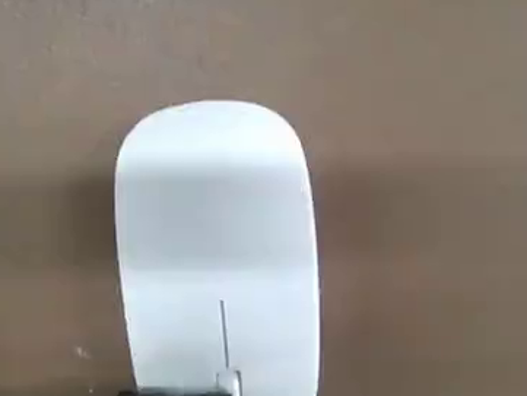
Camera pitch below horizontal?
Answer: 80 degrees
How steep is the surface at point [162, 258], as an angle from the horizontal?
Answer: 3 degrees
